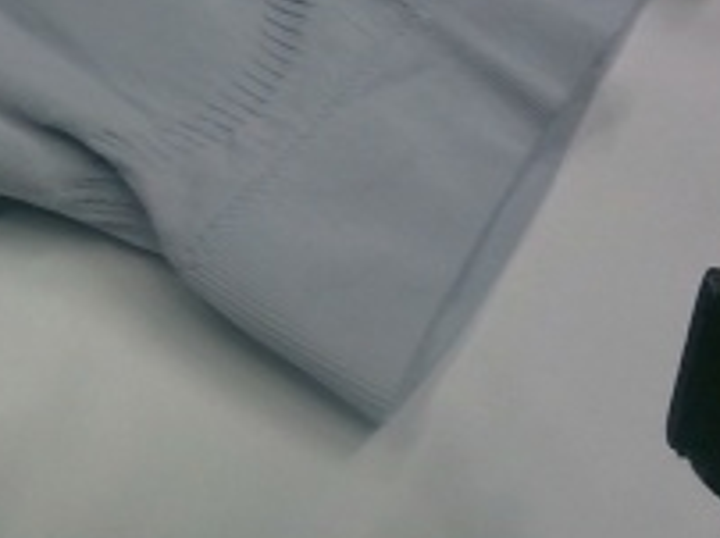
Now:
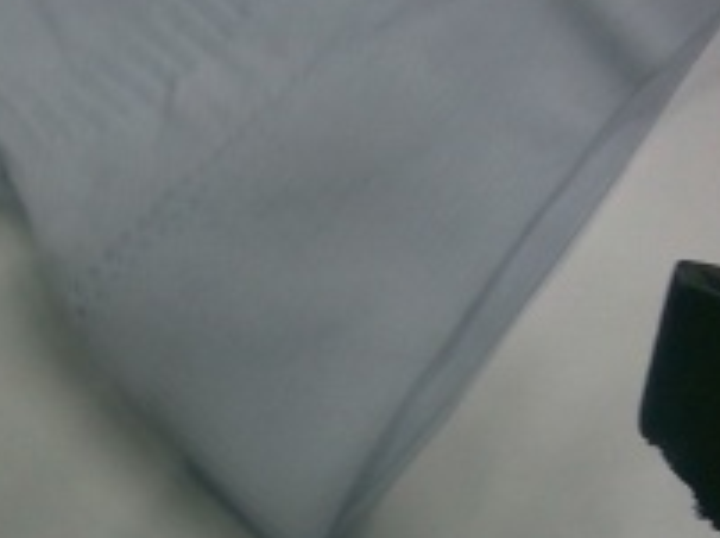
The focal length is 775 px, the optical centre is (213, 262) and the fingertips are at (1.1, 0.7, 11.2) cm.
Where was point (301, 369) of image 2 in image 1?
[356, 294]
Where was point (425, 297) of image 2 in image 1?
[432, 255]
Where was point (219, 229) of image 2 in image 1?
[281, 210]
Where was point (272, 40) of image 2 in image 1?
[294, 104]
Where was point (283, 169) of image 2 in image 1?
[317, 175]
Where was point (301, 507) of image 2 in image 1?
[378, 372]
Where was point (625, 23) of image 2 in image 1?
[526, 82]
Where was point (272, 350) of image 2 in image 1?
[333, 283]
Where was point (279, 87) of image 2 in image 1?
[305, 129]
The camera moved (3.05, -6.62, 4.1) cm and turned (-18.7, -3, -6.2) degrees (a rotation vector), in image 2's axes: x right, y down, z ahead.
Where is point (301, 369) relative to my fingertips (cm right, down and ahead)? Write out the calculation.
In image 1: (356, 294)
Lens distortion: small
Corrected for the turn = (356, 294) rotated by (18.7, 3, 6.2) degrees = (415, 53)
Shift in y = 53 − 369 = -316 px
Pixels from centre = 53 − 262 = -209 px
Depth = (focal length × move down − pixels from centre × move ahead) / shift = (775 × (-6.62) − (-209) × 4.1) / (-316) = (-5130.5 − (-856.9)) / (-316) = -4273.6 / (-316) = 13.5 cm
Right of the camera = (x − centre x) × depth / focal length = (301 − 213) × 13.5 / 775 = 1.5 cm
Down from the camera = (y − centre y) × depth / focal length = (369 − 262) × 13.5 / 775 = 1.9 cm
Offset = (right, down, depth) − fingertips = (1.5, 1.9, 13.5) − (1.1, 0.7, 11.2) = (0.4, 1.2, 2.3) cm
Would closing now pinch that exact spot? no
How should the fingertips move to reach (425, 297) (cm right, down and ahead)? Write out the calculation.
In image 1: (432, 255)
Lens distortion: small
Corrected for the turn = (432, 255) rotated by (18.7, 3, 6.2) degrees = (504, 19)
Shift in y = 19 − 297 = -278 px
Pixels from centre = 19 − 262 = -243 px
Depth = (focal length × move down − pixels from centre × move ahead) / shift = (775 × (-6.62) − (-243) × 4.1) / (-278) = (-5130.5 − (-996.3)) / (-278) = -4134.2 / (-278) = 14.9 cm
Right of the camera = (x − centre x) × depth / focal length = (425 − 213) × 14.9 / 775 = 4.1 cm
Down from the camera = (y − centre y) × depth / focal length = (297 − 262) × 14.9 / 775 = 0.7 cm
Offset = (right, down, depth) − fingertips = (4.1, 0.7, 14.9) − (1.1, 0.7, 11.2) = (3.0, 0.0, 3.7) cm
Would closing now pinch that exact spot? no
